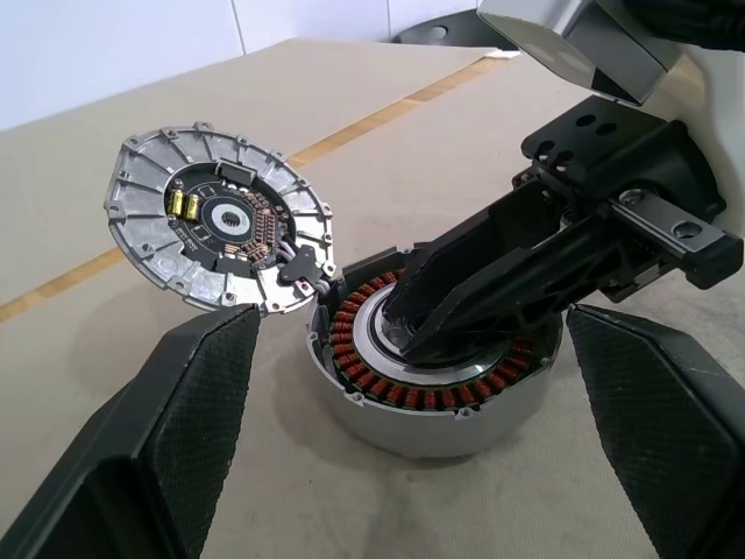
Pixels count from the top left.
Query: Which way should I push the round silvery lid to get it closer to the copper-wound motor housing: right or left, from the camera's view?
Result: Right.
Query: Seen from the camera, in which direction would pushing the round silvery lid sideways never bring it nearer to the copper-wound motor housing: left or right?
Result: Left.
